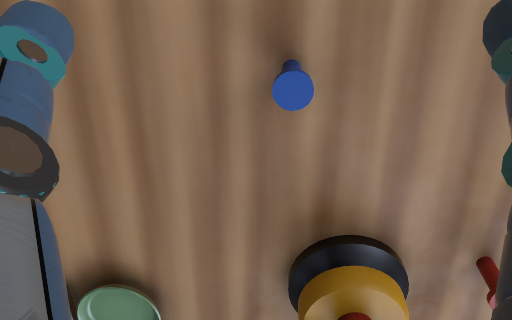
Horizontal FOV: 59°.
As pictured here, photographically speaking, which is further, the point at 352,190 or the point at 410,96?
the point at 352,190

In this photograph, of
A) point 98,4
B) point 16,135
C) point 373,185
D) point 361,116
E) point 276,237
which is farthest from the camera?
point 276,237

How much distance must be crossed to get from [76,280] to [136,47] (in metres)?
0.203

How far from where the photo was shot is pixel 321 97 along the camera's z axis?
27.9 centimetres

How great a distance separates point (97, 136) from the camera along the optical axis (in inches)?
11.82

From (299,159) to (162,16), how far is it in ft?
0.405

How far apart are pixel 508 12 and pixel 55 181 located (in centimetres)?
8.8

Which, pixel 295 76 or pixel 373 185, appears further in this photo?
pixel 373 185

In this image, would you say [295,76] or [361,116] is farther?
[361,116]

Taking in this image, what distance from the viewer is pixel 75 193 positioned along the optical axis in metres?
0.323

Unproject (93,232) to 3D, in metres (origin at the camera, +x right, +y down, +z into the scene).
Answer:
(-0.122, 0.054, 0.340)

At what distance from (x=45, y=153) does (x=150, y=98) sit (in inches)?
8.84

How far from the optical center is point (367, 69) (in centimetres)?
27.0

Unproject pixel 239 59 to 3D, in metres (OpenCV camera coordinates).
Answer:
(-0.010, -0.060, 0.270)

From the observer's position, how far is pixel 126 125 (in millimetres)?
295

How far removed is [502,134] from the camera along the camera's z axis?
0.937 feet

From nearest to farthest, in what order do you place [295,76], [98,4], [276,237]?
[295,76] → [98,4] → [276,237]

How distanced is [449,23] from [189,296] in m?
0.272

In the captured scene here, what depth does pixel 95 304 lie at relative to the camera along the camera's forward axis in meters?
0.367

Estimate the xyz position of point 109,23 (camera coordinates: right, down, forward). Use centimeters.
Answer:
(-8.5, -7.9, 26.4)

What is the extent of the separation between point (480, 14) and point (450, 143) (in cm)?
8.0

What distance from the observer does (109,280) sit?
0.363 m

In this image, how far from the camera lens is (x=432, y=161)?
29.7 centimetres
